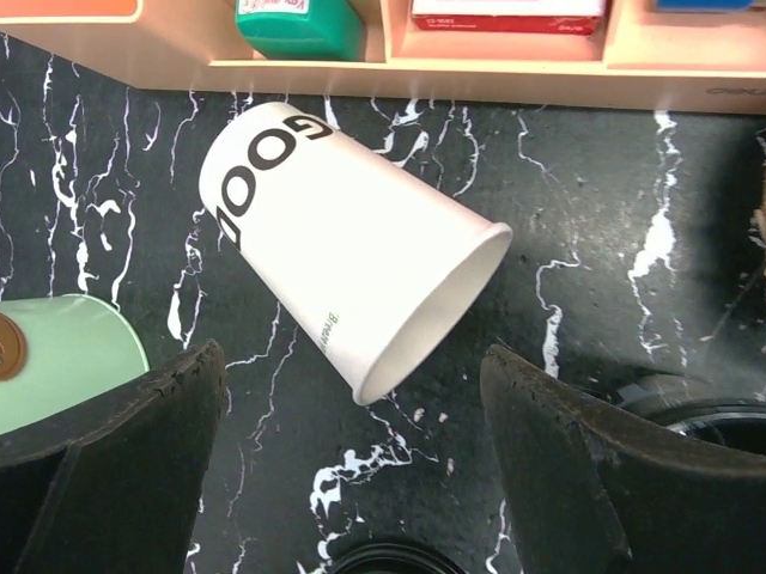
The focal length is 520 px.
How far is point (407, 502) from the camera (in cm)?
25.6
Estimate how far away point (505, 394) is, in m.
0.124
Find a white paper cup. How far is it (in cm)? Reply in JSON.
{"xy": [374, 256], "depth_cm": 17.0}
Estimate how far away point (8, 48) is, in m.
0.320
